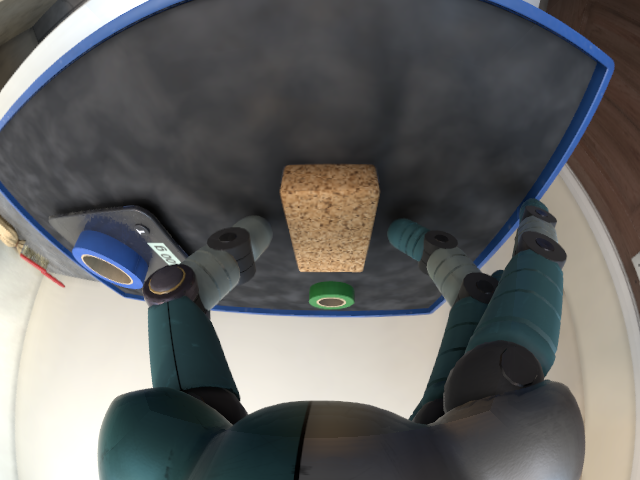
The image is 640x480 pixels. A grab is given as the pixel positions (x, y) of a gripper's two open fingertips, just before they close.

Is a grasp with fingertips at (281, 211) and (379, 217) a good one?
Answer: Yes

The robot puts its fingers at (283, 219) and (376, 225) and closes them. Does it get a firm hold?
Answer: Yes

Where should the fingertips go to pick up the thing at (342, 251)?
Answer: [[280, 218], [381, 217]]

